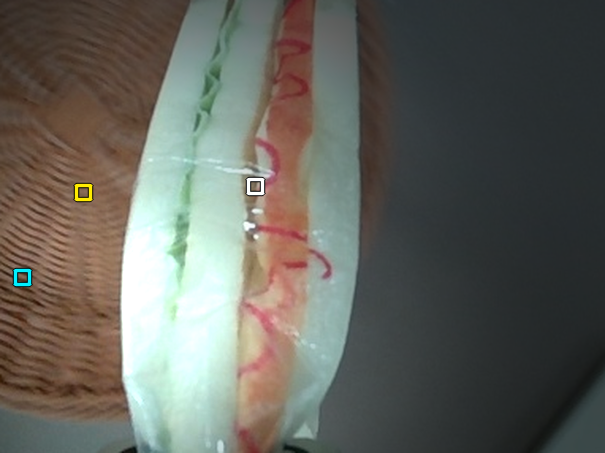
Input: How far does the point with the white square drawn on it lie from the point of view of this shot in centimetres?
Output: Around 13.2 centimeters.
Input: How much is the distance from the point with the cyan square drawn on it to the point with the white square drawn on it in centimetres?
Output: About 24.4 centimeters, straight-line.
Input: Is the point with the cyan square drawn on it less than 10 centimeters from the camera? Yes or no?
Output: No
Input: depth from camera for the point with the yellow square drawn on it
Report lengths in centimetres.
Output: It's roughly 31.3 centimeters from the lens.
